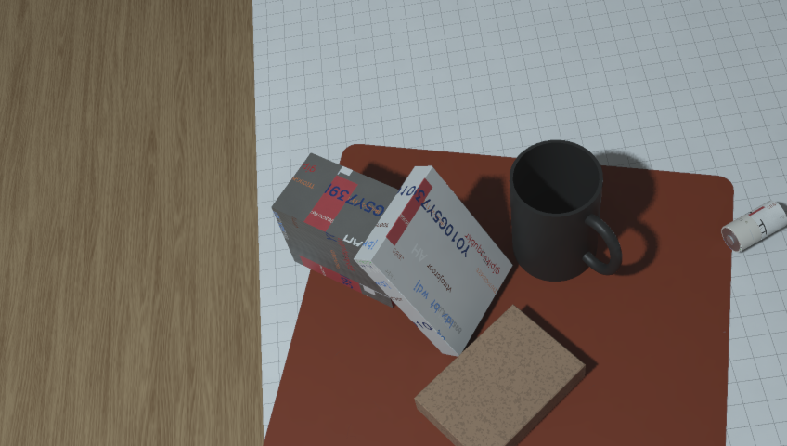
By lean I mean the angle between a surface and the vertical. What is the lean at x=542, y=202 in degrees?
0

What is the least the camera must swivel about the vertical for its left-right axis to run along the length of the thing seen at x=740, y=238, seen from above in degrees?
28

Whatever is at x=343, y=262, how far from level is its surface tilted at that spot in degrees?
90

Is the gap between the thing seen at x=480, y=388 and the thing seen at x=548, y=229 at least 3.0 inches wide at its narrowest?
No

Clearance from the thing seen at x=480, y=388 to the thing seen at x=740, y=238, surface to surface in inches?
7.0

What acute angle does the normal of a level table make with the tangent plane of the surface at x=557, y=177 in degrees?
0

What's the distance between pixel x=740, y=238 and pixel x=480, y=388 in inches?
10.3

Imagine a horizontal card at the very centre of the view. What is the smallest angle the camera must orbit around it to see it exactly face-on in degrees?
32

